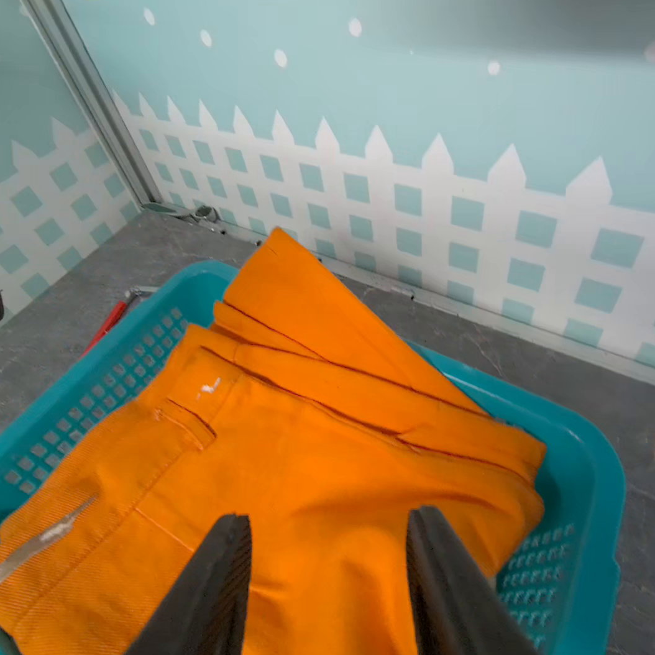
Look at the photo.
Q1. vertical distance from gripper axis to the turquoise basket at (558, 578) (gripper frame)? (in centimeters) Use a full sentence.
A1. In the wrist view, the vertical jog that puts the tool tip in line with the turquoise basket is 11.8 centimetres down.

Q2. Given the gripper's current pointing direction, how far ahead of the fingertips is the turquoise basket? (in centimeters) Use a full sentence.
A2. The forward distance from the fingertips along the gripper's axis to the turquoise basket is 7.0 centimetres.

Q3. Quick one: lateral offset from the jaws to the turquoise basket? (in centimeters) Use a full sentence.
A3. The sideways correction needed to align the end effector with the turquoise basket is 11.4 centimetres right.

